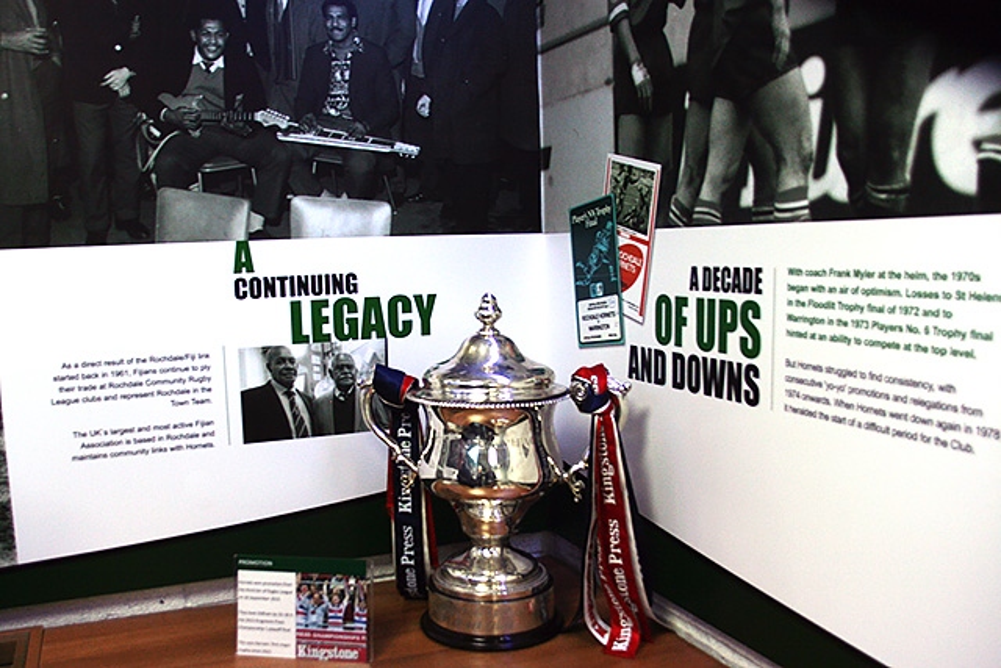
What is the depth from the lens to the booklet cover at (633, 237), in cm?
156.6
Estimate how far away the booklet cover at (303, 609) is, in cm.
147.4
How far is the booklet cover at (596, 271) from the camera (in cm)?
168.3
